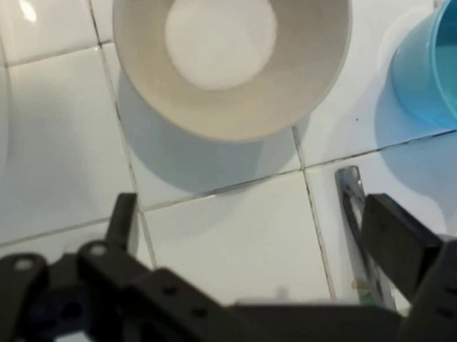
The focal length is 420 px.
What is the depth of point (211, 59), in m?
0.275
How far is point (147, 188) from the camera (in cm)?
27.7
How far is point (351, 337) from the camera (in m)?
0.086
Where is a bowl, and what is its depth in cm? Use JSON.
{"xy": [241, 112], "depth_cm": 24.9}
